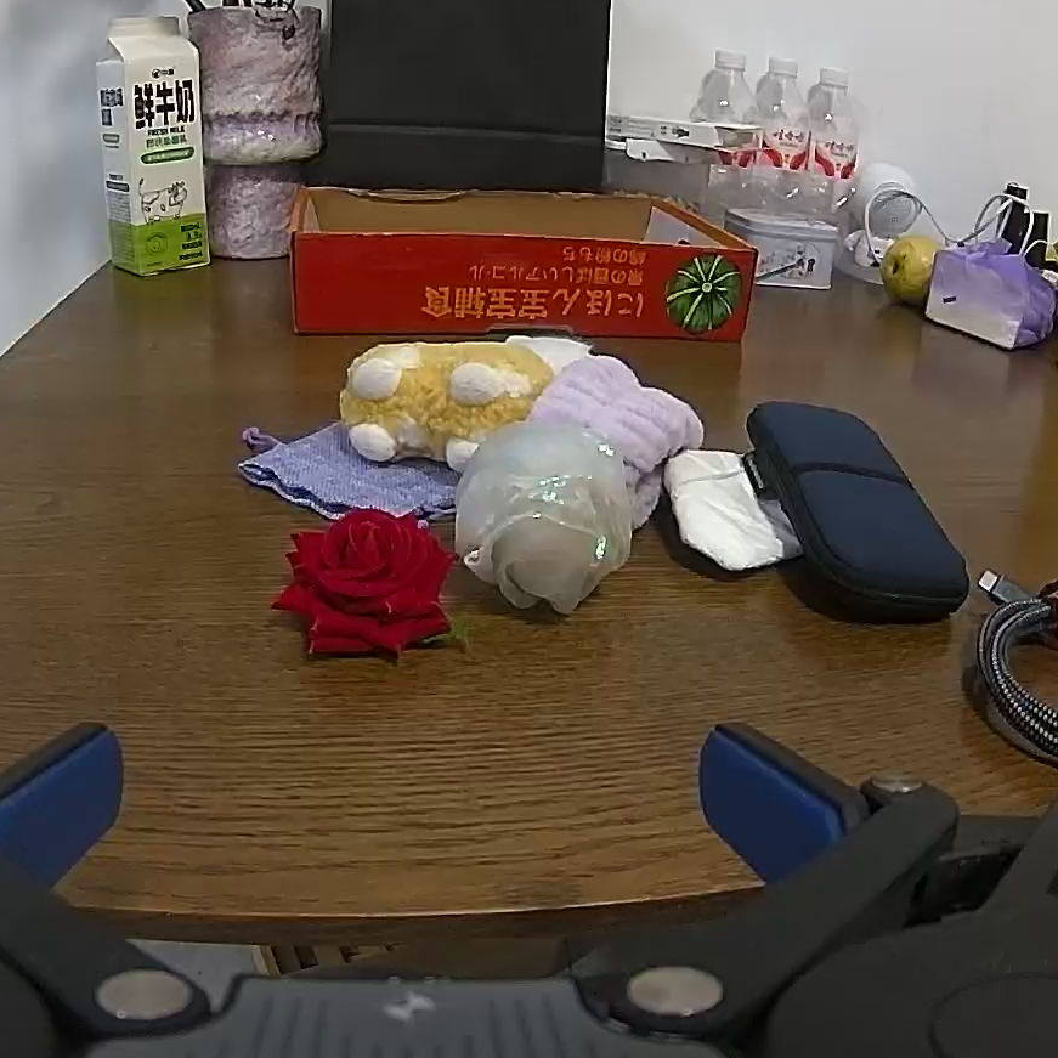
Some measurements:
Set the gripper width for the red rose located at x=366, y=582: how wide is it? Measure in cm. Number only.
5.1
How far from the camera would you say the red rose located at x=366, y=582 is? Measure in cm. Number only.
29.3
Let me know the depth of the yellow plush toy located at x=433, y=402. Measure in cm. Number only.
39.2
